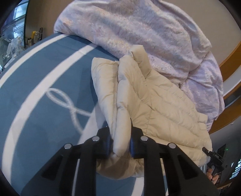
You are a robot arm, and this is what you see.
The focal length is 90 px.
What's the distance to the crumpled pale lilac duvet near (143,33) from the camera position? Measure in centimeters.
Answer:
The depth is 25.1 centimeters.
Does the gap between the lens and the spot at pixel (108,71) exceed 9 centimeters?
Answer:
Yes.
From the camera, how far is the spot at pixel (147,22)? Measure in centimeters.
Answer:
It's 22.8 centimeters away.
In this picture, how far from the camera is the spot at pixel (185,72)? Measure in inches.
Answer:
Roughly 13.2 inches from the viewpoint.
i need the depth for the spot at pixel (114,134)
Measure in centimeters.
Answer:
9.4 centimeters, roughly.
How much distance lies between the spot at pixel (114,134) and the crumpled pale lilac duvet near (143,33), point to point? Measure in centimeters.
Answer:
About 31.2 centimeters apart.
